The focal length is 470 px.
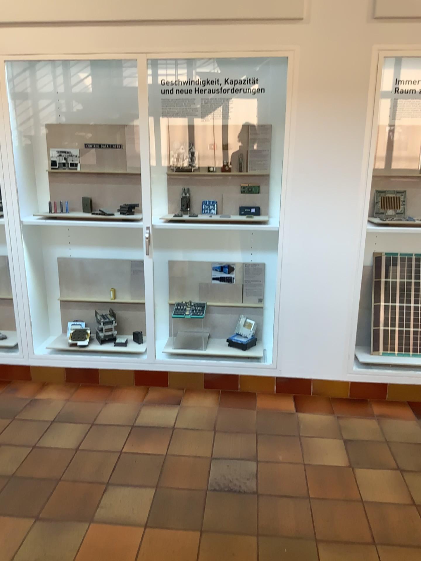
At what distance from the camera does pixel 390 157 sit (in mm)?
3094

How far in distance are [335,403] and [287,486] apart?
0.90 m

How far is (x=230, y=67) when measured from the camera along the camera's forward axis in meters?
2.72

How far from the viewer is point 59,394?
123 inches

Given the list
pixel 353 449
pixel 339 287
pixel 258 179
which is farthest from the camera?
pixel 258 179

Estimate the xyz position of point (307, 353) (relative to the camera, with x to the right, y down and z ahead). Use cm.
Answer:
(65, 53, 312)

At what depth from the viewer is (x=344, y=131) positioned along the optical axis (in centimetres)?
273

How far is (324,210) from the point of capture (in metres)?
2.86

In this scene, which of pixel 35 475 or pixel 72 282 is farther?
pixel 72 282

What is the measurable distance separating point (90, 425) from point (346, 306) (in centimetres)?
175

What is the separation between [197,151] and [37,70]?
1.20m

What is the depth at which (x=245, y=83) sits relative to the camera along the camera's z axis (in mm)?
2887

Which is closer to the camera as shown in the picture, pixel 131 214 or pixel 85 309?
pixel 131 214

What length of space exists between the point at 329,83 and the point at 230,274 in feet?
4.65

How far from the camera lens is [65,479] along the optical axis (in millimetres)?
2334

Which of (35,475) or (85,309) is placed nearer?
(35,475)

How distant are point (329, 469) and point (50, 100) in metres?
2.91

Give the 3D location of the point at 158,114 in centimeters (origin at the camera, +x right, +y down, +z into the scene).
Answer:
(-35, -110, 319)

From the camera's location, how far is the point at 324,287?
299cm

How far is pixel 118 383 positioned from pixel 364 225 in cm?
196

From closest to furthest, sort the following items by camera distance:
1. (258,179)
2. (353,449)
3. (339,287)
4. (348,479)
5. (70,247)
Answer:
(348,479) → (353,449) → (339,287) → (258,179) → (70,247)

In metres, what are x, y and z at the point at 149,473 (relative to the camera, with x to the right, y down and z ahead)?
(-0.31, 1.02, 2.39)

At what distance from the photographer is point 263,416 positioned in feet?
9.58
